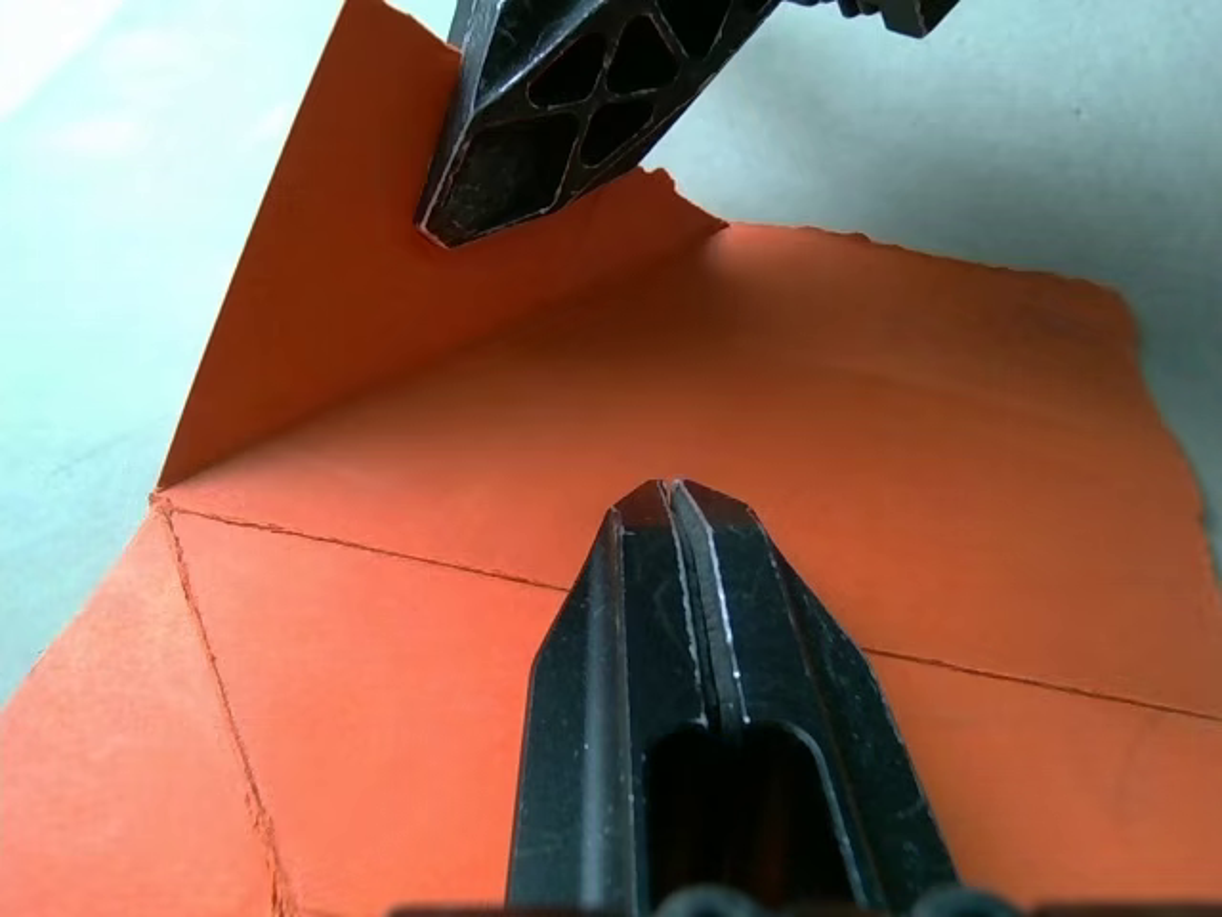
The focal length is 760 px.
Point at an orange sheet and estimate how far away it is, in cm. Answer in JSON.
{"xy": [273, 725], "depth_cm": 8.5}
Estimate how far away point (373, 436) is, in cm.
10.7
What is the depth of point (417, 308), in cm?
11.0
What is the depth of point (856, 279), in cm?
13.0
